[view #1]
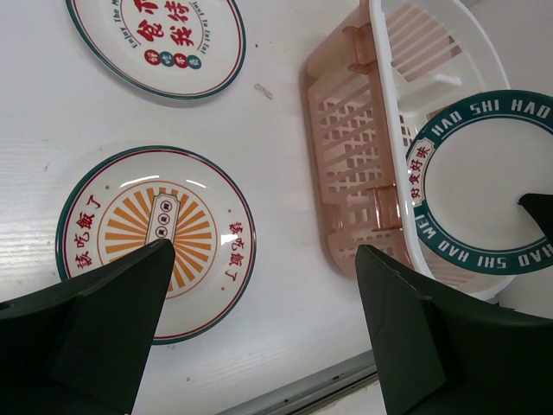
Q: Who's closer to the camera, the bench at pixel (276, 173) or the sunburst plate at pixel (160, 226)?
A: sunburst plate
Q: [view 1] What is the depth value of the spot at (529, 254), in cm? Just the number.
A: 35
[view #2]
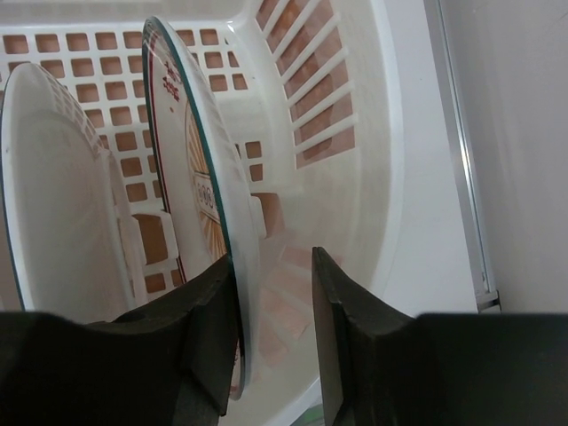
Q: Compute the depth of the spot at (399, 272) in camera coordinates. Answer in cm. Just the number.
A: 38
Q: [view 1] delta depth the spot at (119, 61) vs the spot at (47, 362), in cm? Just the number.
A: 29
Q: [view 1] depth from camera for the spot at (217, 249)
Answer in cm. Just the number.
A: 39
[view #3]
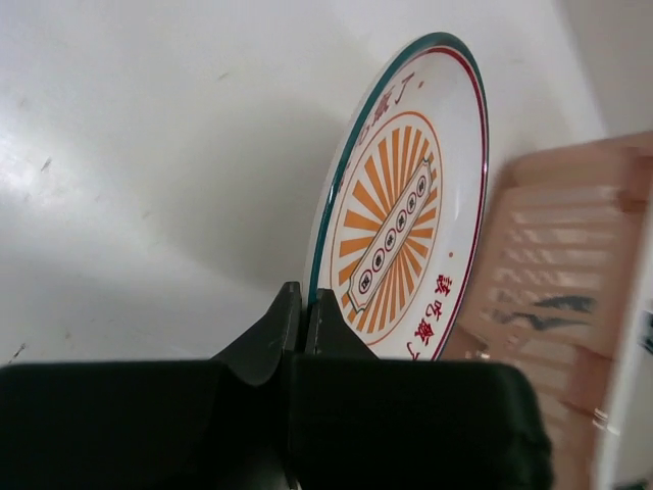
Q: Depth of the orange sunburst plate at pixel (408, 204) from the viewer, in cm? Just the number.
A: 22
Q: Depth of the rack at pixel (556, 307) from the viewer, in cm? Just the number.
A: 34
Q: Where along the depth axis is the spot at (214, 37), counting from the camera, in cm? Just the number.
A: 24
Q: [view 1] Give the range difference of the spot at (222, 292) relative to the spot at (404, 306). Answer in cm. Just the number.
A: 28
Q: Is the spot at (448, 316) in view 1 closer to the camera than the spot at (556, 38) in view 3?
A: Yes
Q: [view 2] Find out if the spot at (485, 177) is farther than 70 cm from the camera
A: No
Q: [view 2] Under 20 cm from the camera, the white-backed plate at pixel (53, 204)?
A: Yes
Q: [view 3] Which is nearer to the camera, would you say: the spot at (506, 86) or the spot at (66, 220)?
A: spot at (66, 220)
